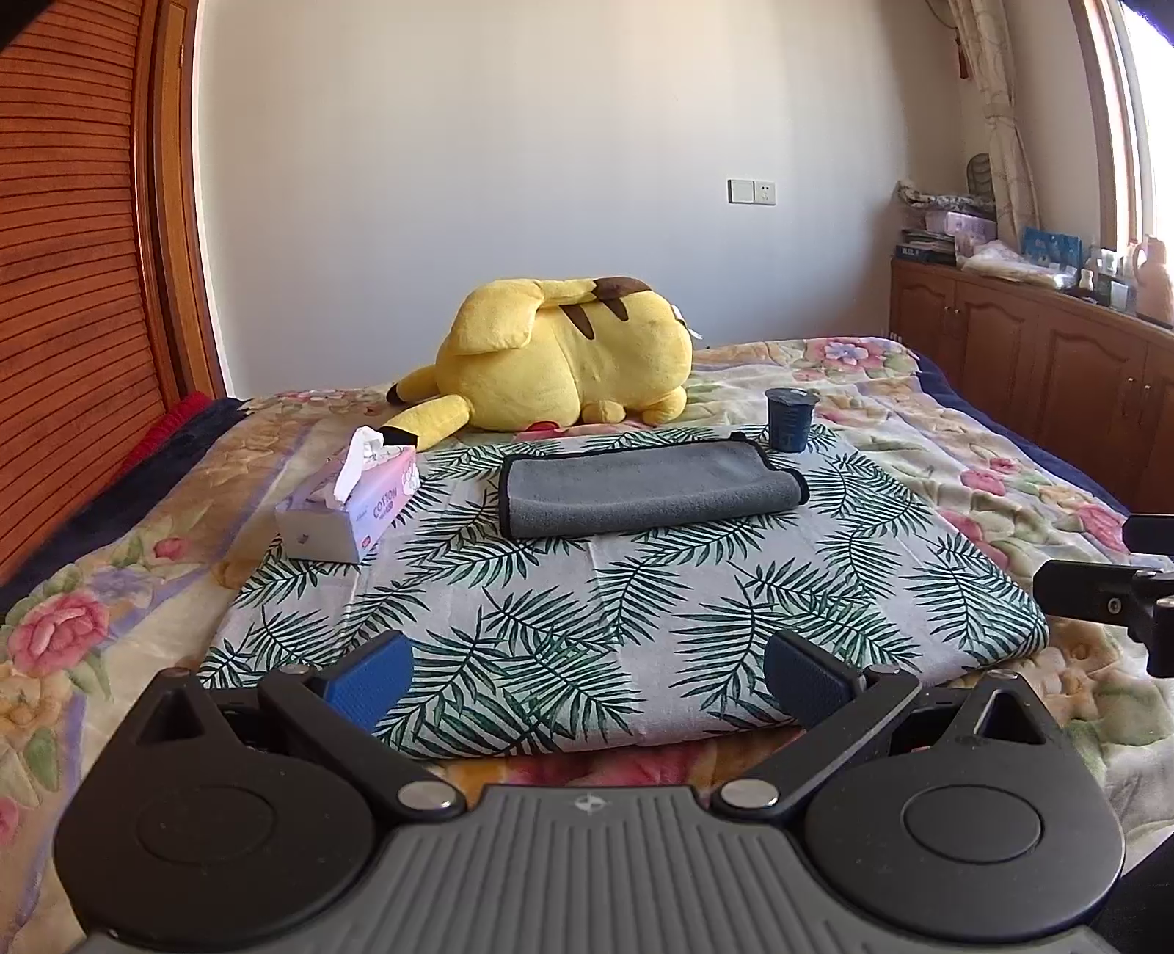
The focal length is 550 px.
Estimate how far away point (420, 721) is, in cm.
28.5
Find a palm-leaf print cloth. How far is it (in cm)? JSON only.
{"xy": [613, 637], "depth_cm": 35.4}
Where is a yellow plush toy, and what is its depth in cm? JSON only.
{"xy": [527, 352], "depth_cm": 71.8}
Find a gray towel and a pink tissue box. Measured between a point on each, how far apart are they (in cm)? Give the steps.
Gray towel: at (642, 488), depth ≈ 52.6 cm
Pink tissue box: at (315, 531), depth ≈ 43.3 cm
Gap across the image ≈ 29.1 cm
Depth gap = 52.6 − 43.3 = 9.3 cm
Straight-line distance = √(gap across the image² + depth gap²) = √(29.1² + 9.3²) = 30.5 cm
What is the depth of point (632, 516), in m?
0.472
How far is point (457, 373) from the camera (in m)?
0.717
